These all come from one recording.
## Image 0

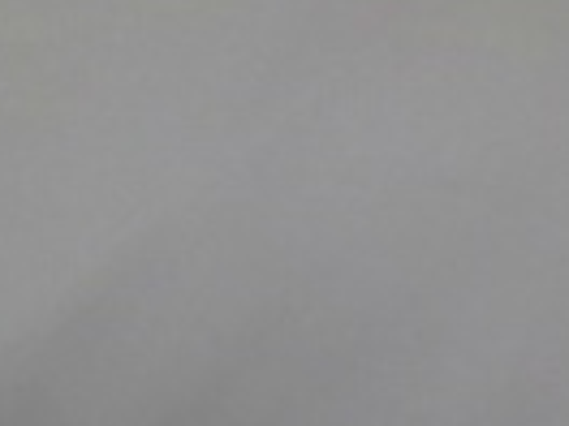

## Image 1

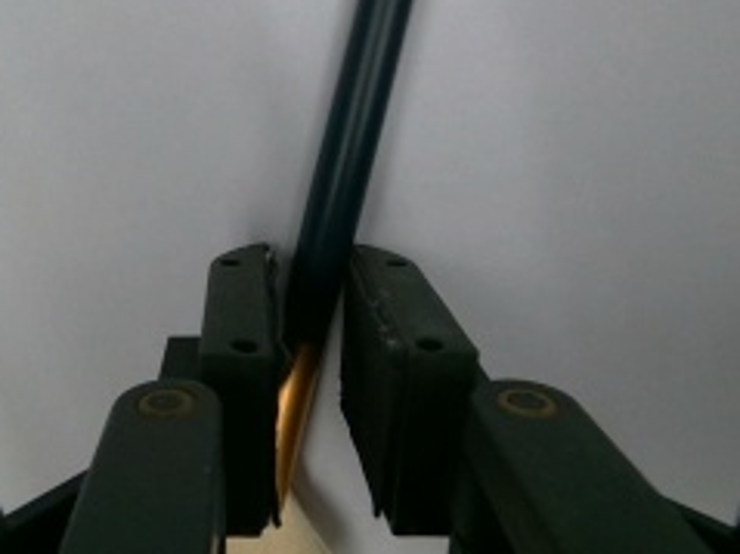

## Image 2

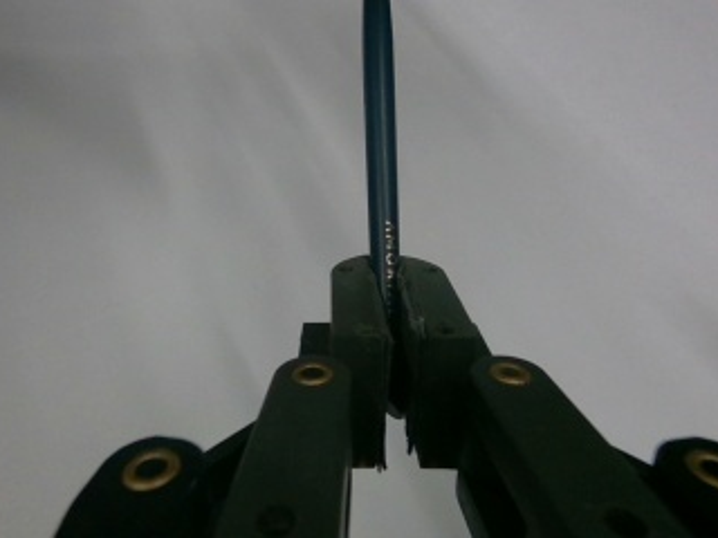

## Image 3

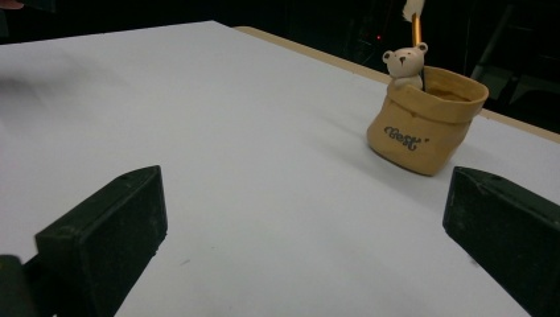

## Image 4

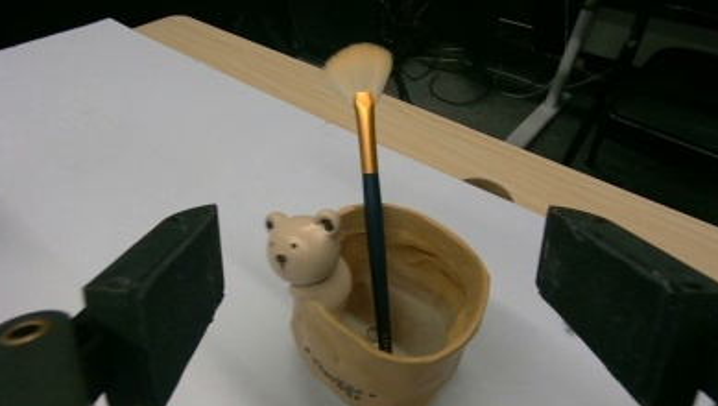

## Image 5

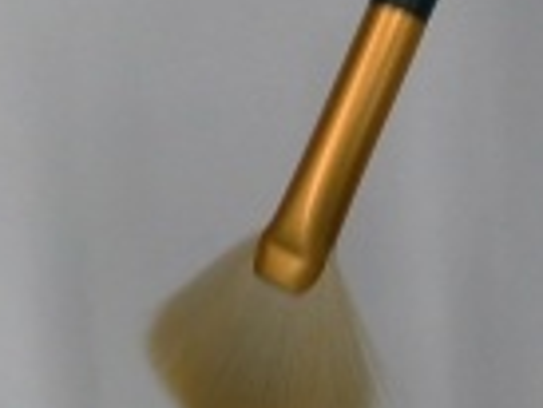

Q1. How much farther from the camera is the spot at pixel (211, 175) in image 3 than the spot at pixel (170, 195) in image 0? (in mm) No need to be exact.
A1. 43

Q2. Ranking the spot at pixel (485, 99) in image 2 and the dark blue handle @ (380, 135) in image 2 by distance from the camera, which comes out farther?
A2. spot at pixel (485, 99) in image 2

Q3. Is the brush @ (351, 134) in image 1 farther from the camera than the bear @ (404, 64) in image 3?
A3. no

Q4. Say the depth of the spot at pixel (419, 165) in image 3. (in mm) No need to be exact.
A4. 258

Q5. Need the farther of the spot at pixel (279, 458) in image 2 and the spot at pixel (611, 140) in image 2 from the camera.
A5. spot at pixel (611, 140) in image 2

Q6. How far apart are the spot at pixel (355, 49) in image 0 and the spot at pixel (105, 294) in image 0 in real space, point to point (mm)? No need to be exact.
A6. 95

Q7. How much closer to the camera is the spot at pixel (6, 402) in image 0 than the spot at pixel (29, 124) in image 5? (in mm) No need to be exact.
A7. 49

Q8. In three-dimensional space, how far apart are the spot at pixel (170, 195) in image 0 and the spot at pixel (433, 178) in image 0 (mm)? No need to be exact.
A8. 58

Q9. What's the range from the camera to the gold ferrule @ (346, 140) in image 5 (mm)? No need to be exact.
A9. 101

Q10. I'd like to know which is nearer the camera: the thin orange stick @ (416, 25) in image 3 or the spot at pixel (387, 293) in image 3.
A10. spot at pixel (387, 293) in image 3

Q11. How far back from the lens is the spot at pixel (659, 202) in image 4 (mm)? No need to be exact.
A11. 1215

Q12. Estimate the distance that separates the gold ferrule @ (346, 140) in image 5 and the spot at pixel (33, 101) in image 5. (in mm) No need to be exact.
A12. 138

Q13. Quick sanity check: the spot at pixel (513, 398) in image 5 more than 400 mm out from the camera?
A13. no

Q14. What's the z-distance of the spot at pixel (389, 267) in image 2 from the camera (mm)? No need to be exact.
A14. 106

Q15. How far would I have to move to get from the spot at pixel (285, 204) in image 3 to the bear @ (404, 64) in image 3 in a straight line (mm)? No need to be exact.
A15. 147

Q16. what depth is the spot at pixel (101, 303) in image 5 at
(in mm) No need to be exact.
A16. 217

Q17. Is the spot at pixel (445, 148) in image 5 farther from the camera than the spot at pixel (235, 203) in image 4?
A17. no

